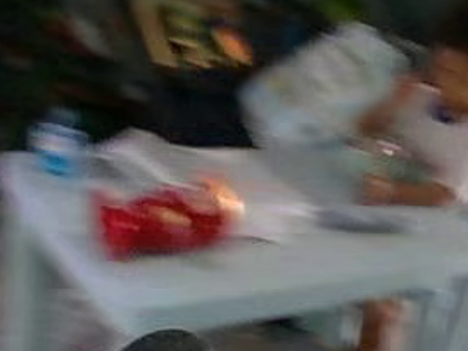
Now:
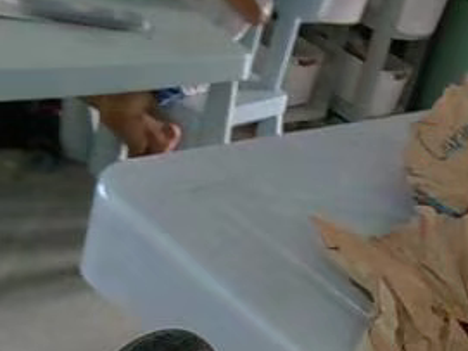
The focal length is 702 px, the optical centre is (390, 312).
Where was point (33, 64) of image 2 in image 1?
[341, 276]
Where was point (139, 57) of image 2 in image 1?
[415, 260]
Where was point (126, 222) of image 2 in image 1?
out of view
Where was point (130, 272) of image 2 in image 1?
out of view
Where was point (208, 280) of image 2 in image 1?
out of view
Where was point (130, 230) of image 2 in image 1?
out of view
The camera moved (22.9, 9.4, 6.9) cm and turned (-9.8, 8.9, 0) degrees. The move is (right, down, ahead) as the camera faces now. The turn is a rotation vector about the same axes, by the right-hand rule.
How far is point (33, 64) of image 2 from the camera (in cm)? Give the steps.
In image 1: (341, 276)
Lens distortion: small
With the camera's turn undone = (341, 276) rotated by (9.8, -8.9, 0) degrees = (226, 151)
Disparity in x = 226 - 33 = 193 px
Pixels from centre = 226 - 390 = -164 px
Depth = (focal length * move right - pixels from centre * move ahead) / disparity = (702 * 22.9 - (-164) * 6.9) / 193 = (16075.8 - (-1131.6)) / 193 = 17207.4 / 193 = 89.2 cm
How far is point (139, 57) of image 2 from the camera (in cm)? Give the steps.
In image 1: (415, 260)
Lens distortion: small
With the camera's turn undone = (415, 260) rotated by (9.8, -8.9, 0) degrees = (304, 135)
Disparity in x = 304 - 139 = 165 px
Pixels from centre = 304 - 390 = -86 px
Depth = (focal length * move right - pixels from centre * move ahead) / disparity = (702 * 22.9 - (-86) * 6.9) / 165 = (16075.8 - (-593.4)) / 165 = 16669.2 / 165 = 101.0 cm
